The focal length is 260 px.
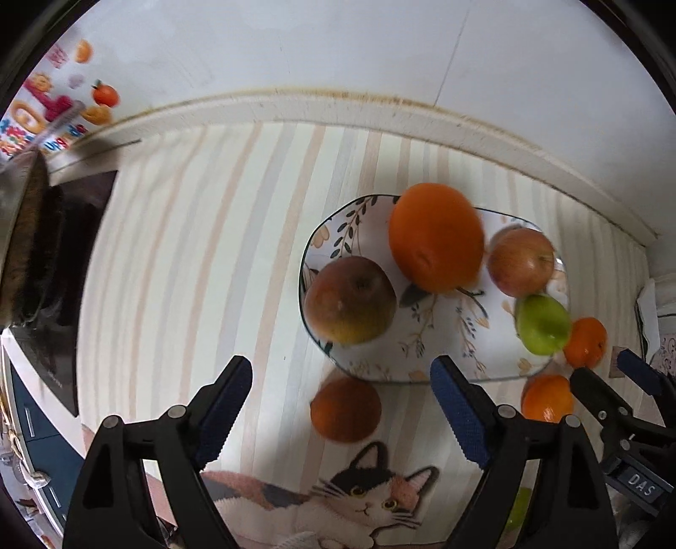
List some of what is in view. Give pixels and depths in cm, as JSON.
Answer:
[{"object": "small orange", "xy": [345, 409], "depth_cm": 17.0}, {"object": "dark apple", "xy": [351, 301], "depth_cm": 16.1}, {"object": "big orange", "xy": [435, 237], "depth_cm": 15.8}, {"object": "striped bench", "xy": [203, 262], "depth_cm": 24.0}]

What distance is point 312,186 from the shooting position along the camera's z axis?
25.1cm

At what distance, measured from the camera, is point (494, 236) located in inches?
8.82

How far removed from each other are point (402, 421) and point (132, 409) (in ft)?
1.02

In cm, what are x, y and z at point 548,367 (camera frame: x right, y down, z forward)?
(23.8, 9.3, 21.4)

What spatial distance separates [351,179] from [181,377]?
0.27 m

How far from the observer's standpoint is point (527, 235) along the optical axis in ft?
0.56

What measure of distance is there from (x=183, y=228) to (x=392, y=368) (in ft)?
0.85

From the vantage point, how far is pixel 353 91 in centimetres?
21.9

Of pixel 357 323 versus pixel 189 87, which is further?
pixel 189 87

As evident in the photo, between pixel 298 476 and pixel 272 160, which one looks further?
pixel 272 160

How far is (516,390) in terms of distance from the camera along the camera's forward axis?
212 millimetres

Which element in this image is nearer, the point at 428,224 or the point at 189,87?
the point at 428,224

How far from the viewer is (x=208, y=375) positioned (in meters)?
0.22

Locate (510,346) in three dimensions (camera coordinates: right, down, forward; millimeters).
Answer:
(169, 59, 212)

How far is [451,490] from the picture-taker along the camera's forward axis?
19.5 centimetres

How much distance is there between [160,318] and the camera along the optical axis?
231 millimetres

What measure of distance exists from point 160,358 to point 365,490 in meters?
0.25
